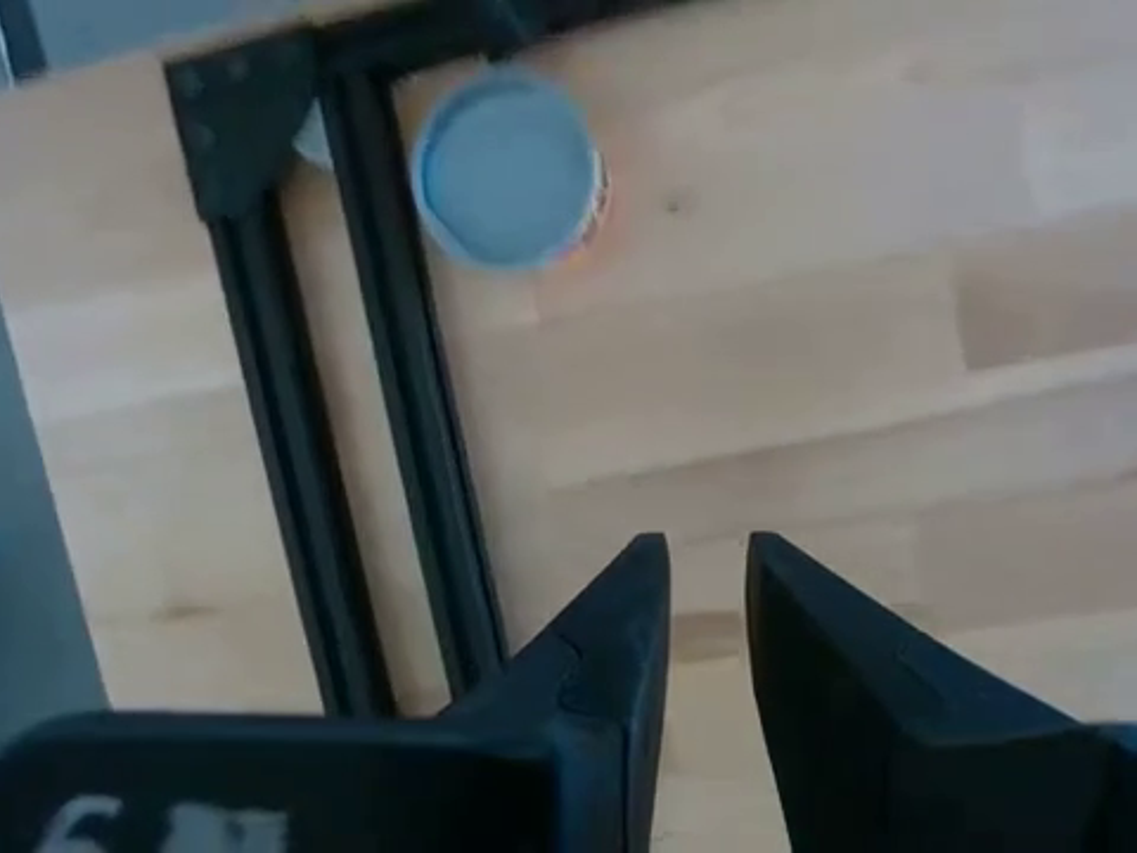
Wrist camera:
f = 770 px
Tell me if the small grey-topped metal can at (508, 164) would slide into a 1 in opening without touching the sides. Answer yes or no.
No.
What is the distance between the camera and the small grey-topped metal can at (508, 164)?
Approximately 10.1 in.
